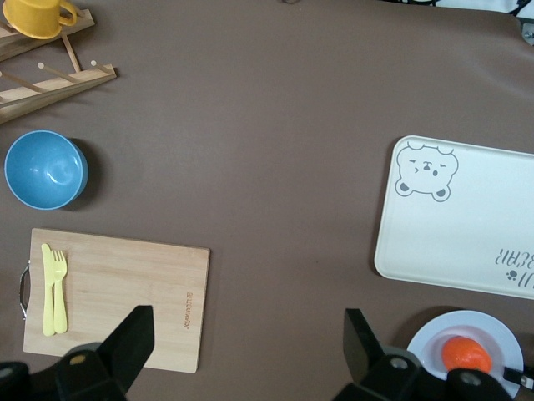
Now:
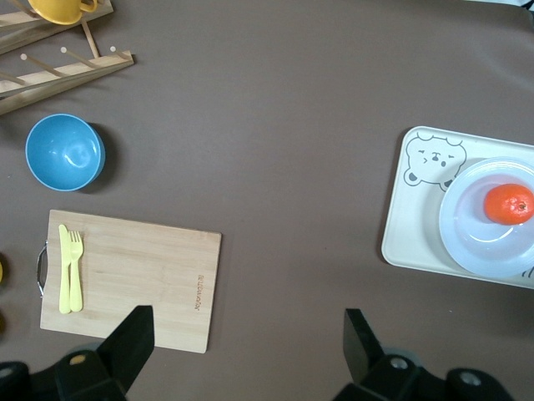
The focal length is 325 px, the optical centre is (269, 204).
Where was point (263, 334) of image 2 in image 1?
[255, 352]
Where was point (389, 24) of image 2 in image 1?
[376, 33]
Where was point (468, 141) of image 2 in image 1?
[460, 150]
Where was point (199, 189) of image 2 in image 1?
[186, 204]
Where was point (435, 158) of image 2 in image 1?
[427, 167]
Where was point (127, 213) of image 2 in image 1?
[112, 230]
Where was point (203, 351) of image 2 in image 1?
[193, 370]
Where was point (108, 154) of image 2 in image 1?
[91, 169]
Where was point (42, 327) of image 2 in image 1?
[25, 350]
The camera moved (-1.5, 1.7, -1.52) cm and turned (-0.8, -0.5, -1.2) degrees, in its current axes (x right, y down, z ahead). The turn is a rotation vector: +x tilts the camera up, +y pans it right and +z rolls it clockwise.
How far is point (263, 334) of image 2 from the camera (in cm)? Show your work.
Same point in image 1: (255, 352)
Lens distortion: small
Without the rotation = (255, 352) rotated by (0.8, 0.5, 1.2) degrees = (255, 346)
Parallax in y = 346 − 334 = 12 px
Pixels from centre = 346 − 204 = 142 px
Depth = (focal length × move down − pixels from centre × move ahead) ÷ parallax = (325 × 1.7 − 142 × (-1.52)) ÷ 12 = (552.5 − (-215.84)) ÷ 12 = 768.34 ÷ 12 = 64.0 cm
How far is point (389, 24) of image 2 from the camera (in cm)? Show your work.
Same point in image 1: (376, 33)
Lens distortion: small
Without the rotation = (376, 33) rotated by (0.8, 0.5, 1.2) degrees = (384, 29)
Parallax in x = 384 − 389 = -5 px, too small to triangulate
Depth by eye ≈ 58.9 cm
